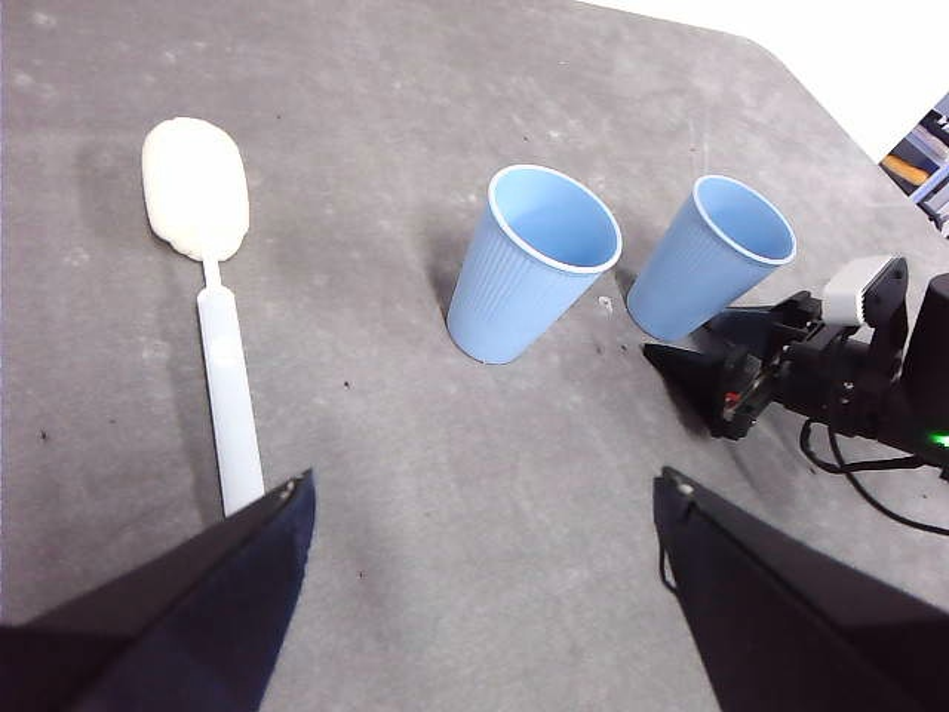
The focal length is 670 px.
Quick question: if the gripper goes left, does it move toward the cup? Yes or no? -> no
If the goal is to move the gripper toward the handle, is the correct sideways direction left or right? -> left
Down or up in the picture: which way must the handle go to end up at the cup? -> up
